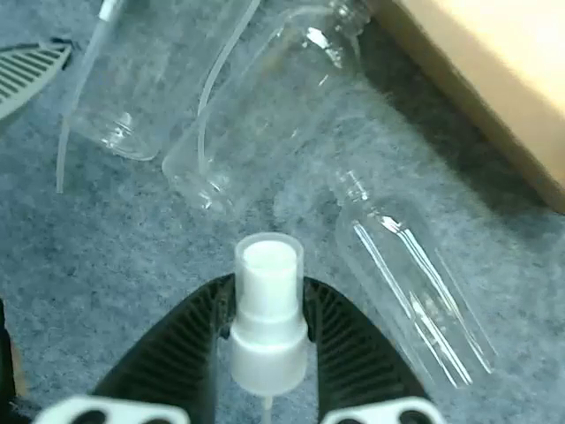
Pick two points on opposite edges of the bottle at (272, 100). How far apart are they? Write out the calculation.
Actual size ≈ 4.3 cm
Edges: (241, 73), (309, 132)
Apparent size = sqrt((309 - 241)^2 + (132 - 73)^2) = 90 px
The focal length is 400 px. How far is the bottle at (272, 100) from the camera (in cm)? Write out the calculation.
Distance = focal length * actual size / apparent size = 400 * 4.3 / 90 = 19.1 cm
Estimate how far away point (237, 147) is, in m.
0.200
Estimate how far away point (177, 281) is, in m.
0.215
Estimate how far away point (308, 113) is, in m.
0.196
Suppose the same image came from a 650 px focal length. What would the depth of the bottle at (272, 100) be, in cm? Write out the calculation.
Distance = focal length * actual size / apparent size = 650 * 4.3 / 90 = 31.1 cm
